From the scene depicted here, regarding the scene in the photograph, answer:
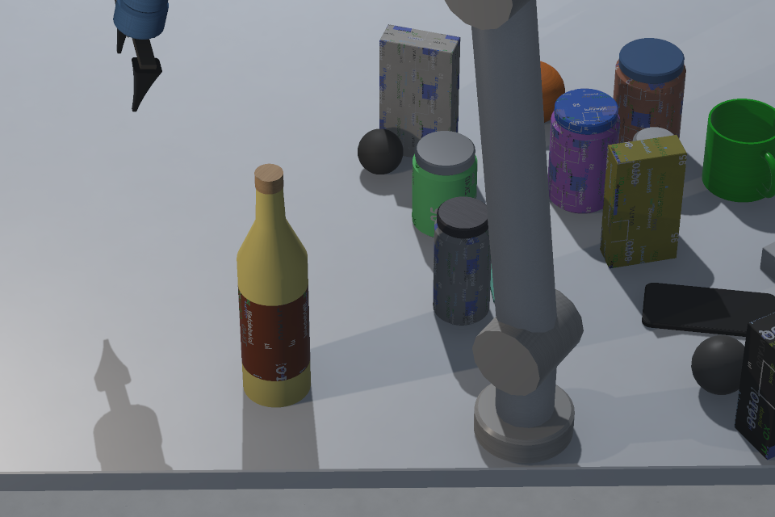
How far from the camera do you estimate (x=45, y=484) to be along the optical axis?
8.570ft

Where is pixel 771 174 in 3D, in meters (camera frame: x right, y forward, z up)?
(0.460, 2.896, 0.101)

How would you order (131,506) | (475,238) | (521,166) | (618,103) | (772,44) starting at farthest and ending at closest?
(131,506)
(772,44)
(618,103)
(475,238)
(521,166)

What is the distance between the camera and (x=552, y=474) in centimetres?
261.3

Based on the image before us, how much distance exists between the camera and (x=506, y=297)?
2499 mm

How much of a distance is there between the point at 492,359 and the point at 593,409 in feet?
0.61

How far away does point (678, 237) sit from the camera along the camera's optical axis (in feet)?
9.53

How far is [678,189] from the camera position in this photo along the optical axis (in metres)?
2.80

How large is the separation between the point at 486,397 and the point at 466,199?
0.771ft

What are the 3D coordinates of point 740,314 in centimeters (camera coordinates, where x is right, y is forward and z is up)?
(40.7, 278.5, -6.5)

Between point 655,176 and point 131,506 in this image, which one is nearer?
point 655,176

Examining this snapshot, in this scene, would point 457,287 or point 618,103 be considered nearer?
point 457,287

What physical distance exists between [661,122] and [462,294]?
15.29 inches

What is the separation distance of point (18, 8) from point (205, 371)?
2.551 ft

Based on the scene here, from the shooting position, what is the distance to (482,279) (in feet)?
8.99

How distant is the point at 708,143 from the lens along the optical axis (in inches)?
115.75

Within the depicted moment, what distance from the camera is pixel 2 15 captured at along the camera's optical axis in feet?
10.69
